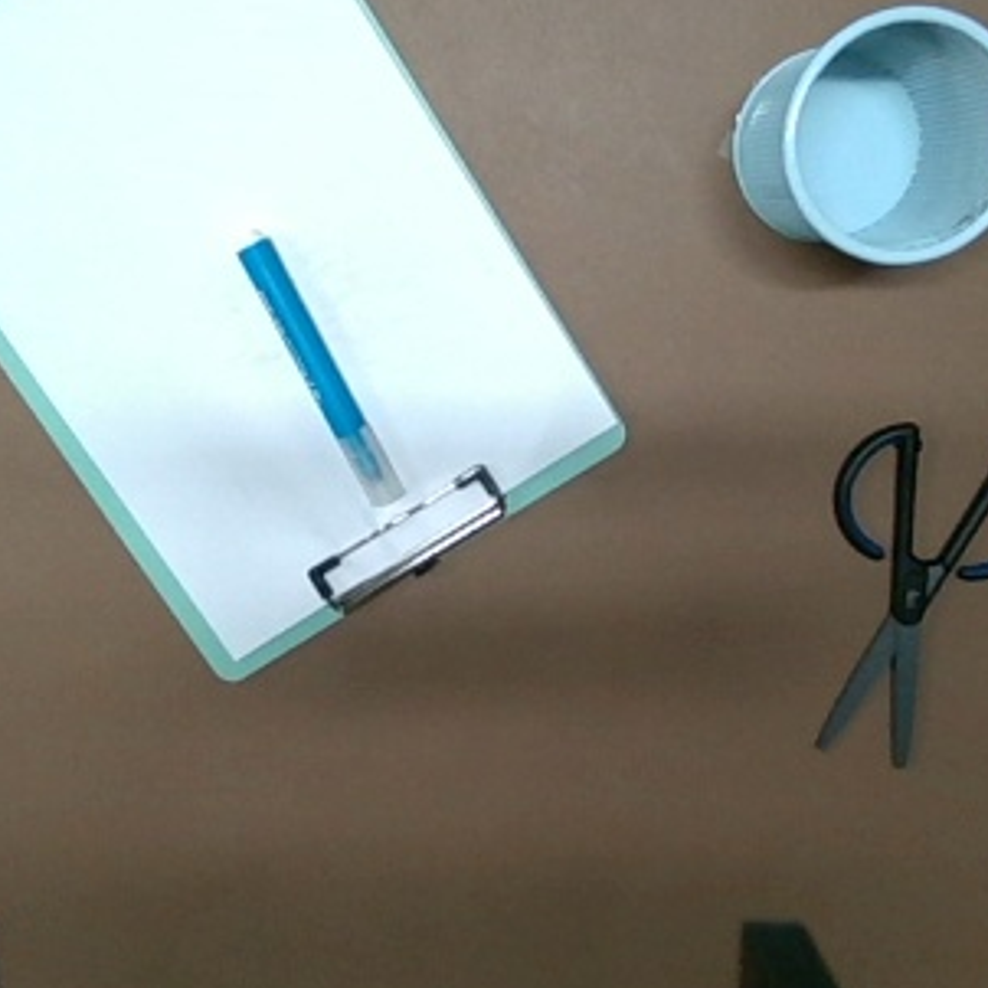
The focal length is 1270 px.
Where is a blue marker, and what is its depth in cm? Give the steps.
Location: (263, 260)
Endpoints: (252, 244), (390, 501)
Size in the image = √((390 - 252)² + (501 - 244)²) = 292 px
Real size ≈ 12.8 cm
Depth = focal length × real size / size in the image = 1270 × 12.8 / 292 = 55.7 cm
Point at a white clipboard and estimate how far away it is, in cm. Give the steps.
Location: (181, 86)
Endpoints: (30, 401), (441, 127)
Size in the image = √((441 - 30)² + (401 - 127)²) = 494 px
Real size ≈ 22.0 cm
Depth = focal length × real size / size in the image = 1270 × 22.0 / 494 = 56.6 cm
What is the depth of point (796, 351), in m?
0.565
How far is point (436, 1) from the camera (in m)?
0.537
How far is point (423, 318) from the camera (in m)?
0.561
